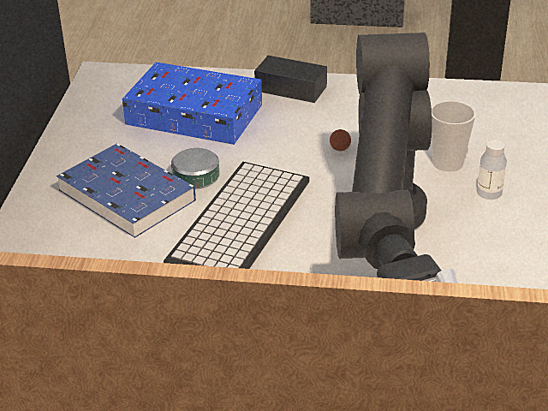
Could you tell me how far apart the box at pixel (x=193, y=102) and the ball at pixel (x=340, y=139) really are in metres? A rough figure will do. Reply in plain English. The direct distance between the box at pixel (x=193, y=102) and the ball at pixel (x=340, y=139) works out to 0.3m.
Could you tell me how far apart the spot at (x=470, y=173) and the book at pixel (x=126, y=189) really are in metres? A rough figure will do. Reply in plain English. The direct distance between the spot at (x=470, y=173) and the book at pixel (x=126, y=189) works out to 0.6m.
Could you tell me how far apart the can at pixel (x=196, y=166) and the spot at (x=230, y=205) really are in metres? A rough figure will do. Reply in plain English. The direct distance between the can at pixel (x=196, y=166) and the spot at (x=230, y=205) works out to 0.1m.
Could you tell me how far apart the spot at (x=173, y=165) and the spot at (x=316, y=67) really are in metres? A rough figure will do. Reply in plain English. The direct distance between the spot at (x=173, y=165) and the spot at (x=316, y=67) works out to 0.4m.
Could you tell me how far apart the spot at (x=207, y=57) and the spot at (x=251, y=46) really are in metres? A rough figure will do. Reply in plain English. The direct distance between the spot at (x=207, y=57) and the spot at (x=251, y=46) works out to 0.2m.
